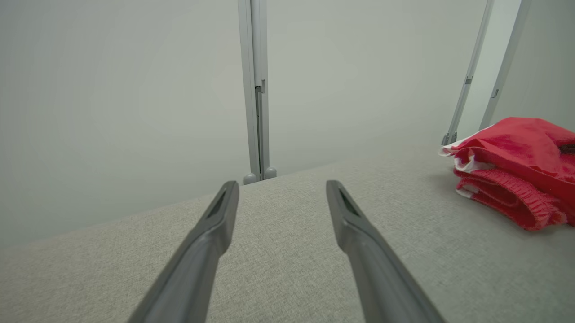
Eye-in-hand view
Operator: Given pixel x=308, y=247 and pixel x=237, y=173, return the one closer to the camera.
Robot: pixel x=308, y=247
Operator: Is it the case that pixel x=509, y=18 lies farther from the camera than pixel x=243, y=178? Yes or no?
Robot: yes
Operator: which is deeper pixel x=120, y=122 or pixel x=527, y=14
Robot: pixel x=527, y=14
Operator: Is it more than 10 centimetres from the camera to pixel x=316, y=267? Yes or no?
Robot: yes
